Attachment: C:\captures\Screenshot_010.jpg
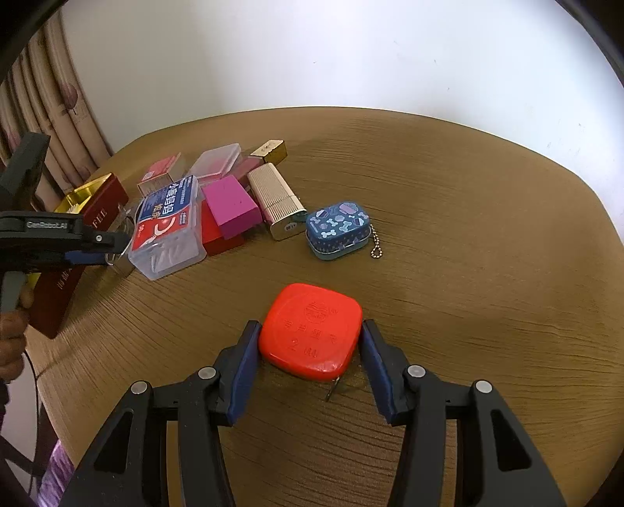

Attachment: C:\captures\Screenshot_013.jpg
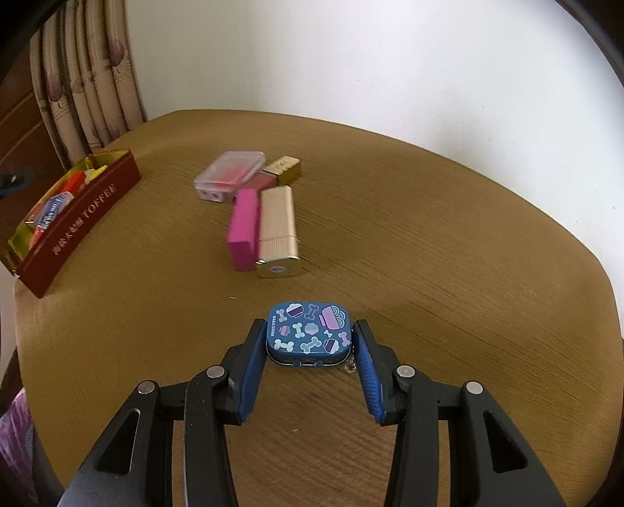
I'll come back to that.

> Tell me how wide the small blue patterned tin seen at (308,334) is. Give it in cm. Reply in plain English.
Side to side, the width of the small blue patterned tin seen at (308,334) is about 3.7 centimetres.
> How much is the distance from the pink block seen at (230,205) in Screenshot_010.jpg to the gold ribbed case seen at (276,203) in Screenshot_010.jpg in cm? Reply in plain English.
The segment joining the pink block seen at (230,205) in Screenshot_010.jpg and the gold ribbed case seen at (276,203) in Screenshot_010.jpg has a length of 3.3 centimetres.
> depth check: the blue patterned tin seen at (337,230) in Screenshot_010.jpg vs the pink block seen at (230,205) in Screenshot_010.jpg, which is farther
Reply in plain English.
Between the pink block seen at (230,205) in Screenshot_010.jpg and the blue patterned tin seen at (337,230) in Screenshot_010.jpg, the one that lies farther from the camera is the pink block.
